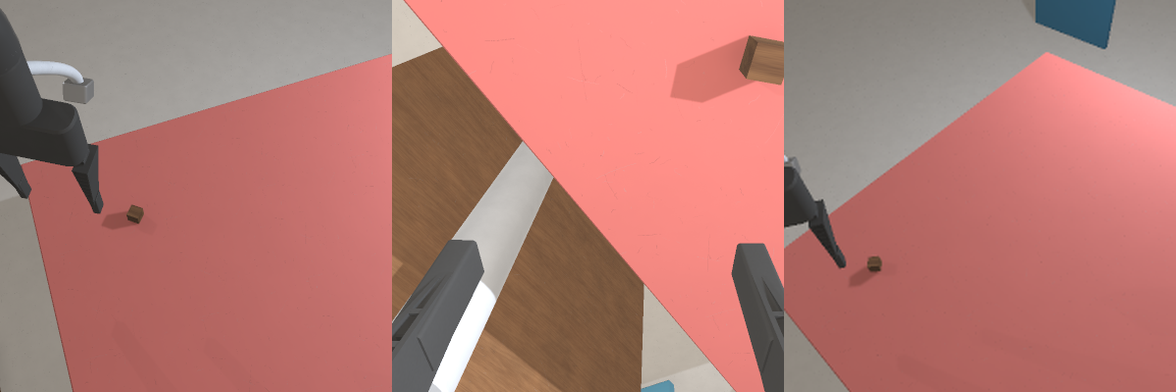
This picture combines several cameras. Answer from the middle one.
- Along the approach axis only, how far from the fingertips to the cube?
A. 9.0 cm B. 4.7 cm
- A
- Left of the end effector or right of it, where's the cube?
A. left B. right
- B
- From the hand camera, give the cube's vertical offset from the gripper centerline.
A. 4.8 cm up B. 4.8 cm down
- A
